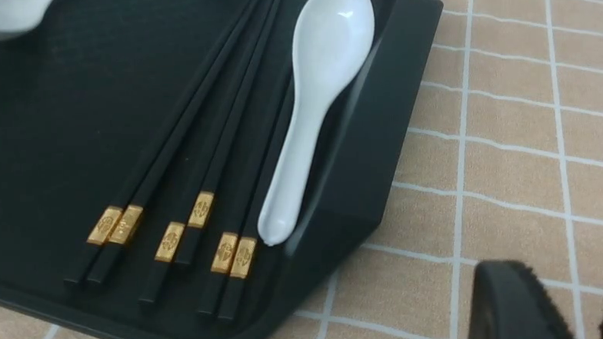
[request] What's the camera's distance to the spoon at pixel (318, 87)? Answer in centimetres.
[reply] About 35.6 cm.
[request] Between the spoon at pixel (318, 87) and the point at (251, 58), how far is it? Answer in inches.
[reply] 1.8 in or so.
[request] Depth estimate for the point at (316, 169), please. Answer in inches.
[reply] 12.5 in from the camera.
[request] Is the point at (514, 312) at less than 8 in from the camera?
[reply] Yes.
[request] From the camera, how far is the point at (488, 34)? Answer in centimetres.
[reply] Around 41.9 cm.
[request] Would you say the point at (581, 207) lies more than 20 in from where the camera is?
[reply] No.
